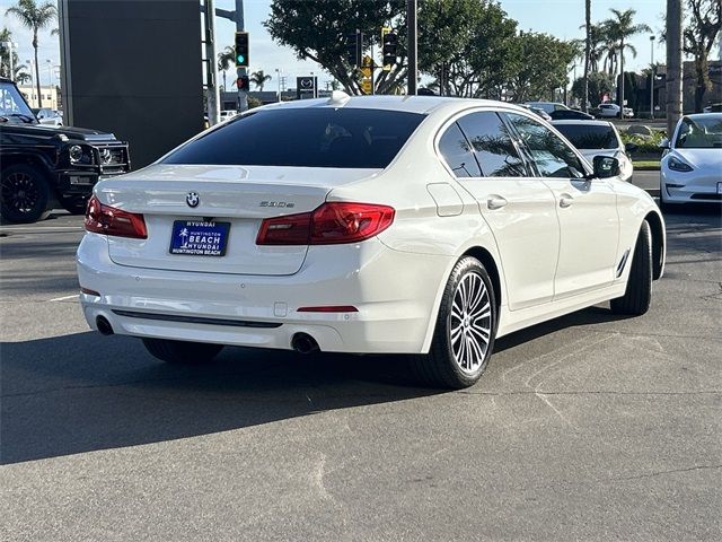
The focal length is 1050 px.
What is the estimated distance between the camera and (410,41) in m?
26.2

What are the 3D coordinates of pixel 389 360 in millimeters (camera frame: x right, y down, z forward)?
(182, 567, 6637)

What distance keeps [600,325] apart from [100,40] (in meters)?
19.3

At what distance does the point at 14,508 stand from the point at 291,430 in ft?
4.75

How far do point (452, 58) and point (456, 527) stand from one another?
54245 millimetres

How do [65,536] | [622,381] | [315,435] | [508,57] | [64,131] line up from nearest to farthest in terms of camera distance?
[65,536] < [315,435] < [622,381] < [64,131] < [508,57]

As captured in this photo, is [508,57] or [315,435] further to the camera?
[508,57]

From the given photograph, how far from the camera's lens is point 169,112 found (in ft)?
83.8

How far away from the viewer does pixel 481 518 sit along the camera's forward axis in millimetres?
4051

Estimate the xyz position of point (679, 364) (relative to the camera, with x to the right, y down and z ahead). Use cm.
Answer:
(202, 59, 665)

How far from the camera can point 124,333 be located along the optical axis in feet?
18.5

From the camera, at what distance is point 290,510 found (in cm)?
411

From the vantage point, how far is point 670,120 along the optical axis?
85.3ft

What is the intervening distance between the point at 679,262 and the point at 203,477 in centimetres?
795

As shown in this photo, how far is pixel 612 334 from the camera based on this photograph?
24.8 feet

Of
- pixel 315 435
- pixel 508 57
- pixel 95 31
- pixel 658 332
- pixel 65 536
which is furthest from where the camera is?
pixel 508 57

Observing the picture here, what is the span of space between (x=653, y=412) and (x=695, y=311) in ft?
10.4

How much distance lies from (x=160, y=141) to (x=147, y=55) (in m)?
2.06

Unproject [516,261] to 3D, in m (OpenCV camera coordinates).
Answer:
(0.93, -0.06, 6.31)

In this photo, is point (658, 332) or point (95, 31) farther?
point (95, 31)

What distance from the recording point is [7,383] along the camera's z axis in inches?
241

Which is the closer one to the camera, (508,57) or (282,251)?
(282,251)

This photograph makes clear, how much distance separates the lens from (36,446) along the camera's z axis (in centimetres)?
494
